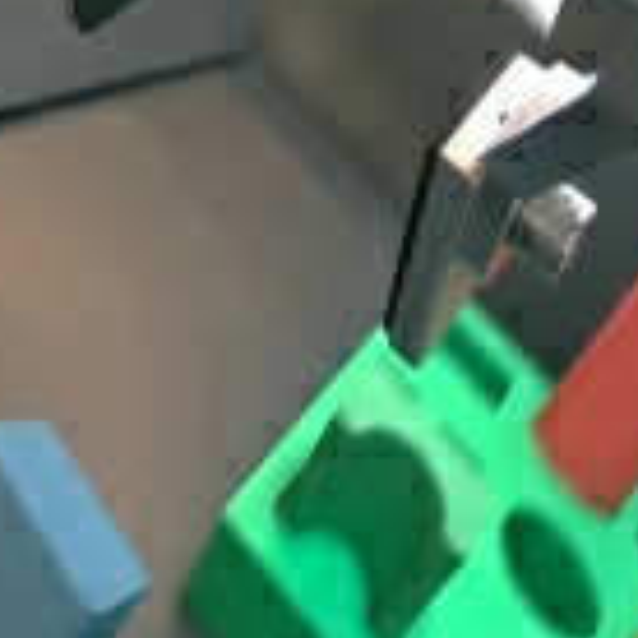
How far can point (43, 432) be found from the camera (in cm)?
20.2

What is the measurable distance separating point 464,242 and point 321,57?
0.493m

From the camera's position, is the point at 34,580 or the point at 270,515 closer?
the point at 34,580

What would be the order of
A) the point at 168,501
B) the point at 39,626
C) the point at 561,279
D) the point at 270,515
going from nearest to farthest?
1. the point at 39,626
2. the point at 270,515
3. the point at 168,501
4. the point at 561,279

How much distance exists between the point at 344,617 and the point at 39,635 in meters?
0.140

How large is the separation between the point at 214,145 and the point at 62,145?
12.0 cm

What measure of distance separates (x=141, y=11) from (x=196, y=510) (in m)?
0.304

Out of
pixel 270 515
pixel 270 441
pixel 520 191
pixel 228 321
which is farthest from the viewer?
pixel 228 321

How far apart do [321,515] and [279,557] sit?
0.023 meters

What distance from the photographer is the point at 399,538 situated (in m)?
0.287

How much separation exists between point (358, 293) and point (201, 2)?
0.226 metres

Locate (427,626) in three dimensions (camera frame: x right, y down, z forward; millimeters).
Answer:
(43, 93, 304)

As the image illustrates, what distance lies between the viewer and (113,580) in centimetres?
18.3

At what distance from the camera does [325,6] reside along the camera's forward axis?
58.2 centimetres

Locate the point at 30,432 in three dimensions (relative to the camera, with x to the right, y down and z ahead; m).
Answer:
(-0.081, 0.024, 0.195)

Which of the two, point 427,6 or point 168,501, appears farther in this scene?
point 427,6

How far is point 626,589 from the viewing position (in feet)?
1.257

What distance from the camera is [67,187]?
0.415m

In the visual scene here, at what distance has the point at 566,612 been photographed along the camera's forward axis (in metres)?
0.381

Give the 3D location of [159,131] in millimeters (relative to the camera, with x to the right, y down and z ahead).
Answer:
(-112, -99, 494)

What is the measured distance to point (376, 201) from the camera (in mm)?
586

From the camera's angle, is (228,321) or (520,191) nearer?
(520,191)

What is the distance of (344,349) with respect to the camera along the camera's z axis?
463 mm
